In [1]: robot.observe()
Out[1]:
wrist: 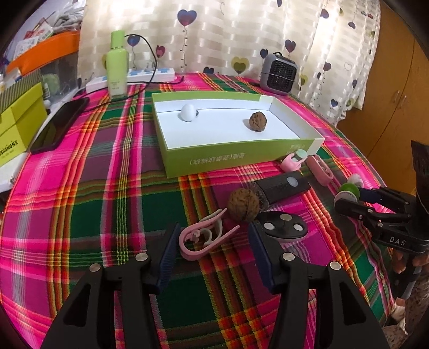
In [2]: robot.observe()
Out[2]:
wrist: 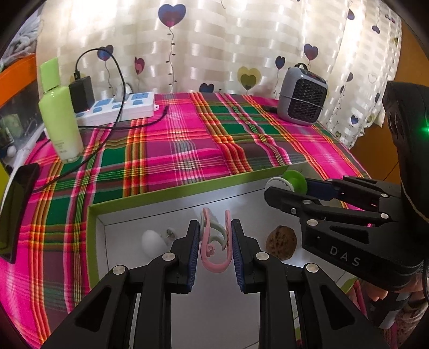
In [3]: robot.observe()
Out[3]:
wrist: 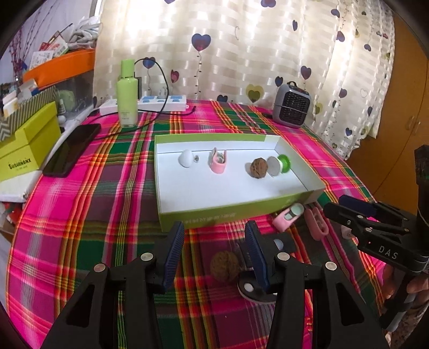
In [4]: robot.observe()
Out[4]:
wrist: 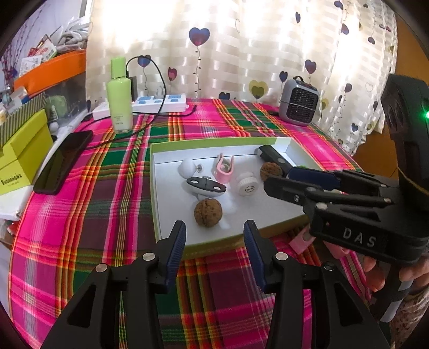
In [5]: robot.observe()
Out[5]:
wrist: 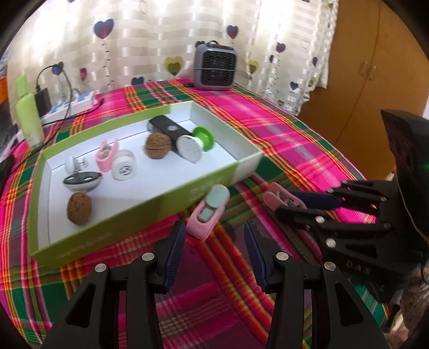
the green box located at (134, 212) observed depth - 106mm
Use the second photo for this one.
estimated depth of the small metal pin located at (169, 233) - 139mm
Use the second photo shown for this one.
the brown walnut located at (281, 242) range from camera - 125mm
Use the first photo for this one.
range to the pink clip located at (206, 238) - 117mm
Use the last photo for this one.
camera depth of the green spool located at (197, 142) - 167mm
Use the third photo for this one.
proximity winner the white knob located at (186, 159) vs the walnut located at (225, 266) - the walnut
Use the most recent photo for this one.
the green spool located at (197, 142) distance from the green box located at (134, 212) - 96mm
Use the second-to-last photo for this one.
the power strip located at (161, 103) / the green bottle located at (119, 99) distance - 127mm
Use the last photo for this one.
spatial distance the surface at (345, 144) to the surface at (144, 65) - 1083mm
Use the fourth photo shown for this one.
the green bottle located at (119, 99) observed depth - 239mm
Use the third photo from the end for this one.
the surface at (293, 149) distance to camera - 281mm
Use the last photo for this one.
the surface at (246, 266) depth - 121mm
